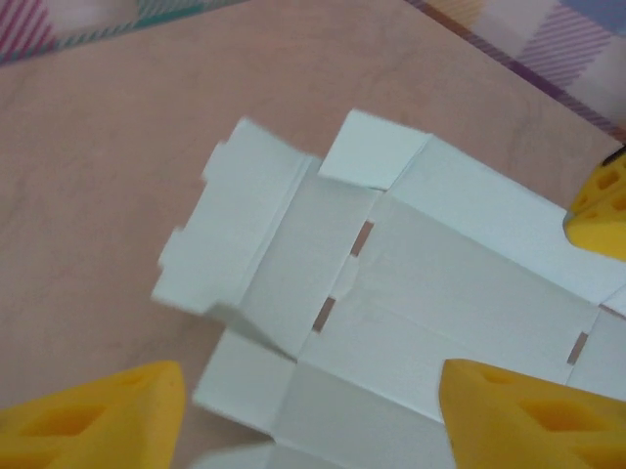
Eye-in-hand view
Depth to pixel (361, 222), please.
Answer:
Close to 202 millimetres.
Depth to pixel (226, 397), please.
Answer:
Close to 190 millimetres.
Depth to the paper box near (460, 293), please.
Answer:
Close to 213 millimetres.
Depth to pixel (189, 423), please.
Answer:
Close to 207 millimetres.
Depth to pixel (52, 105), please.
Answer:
Close to 306 millimetres.
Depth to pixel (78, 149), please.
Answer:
Close to 288 millimetres.
